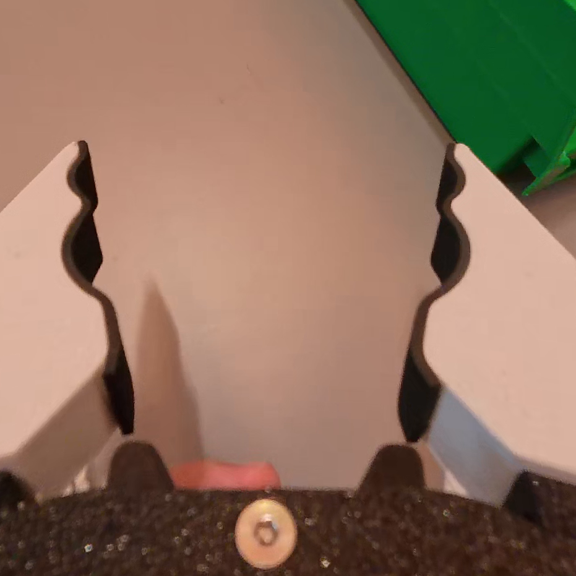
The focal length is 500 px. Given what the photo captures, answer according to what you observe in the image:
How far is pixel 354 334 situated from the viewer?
210 millimetres

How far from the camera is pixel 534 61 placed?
0.517ft

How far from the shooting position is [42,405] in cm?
6.9

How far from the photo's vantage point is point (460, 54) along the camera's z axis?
0.193 meters

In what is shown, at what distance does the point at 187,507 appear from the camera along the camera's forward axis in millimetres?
57

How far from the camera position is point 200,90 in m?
0.234

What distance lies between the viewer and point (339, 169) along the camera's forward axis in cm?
22.8

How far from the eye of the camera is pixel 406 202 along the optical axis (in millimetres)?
226

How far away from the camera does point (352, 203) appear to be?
8.83 inches
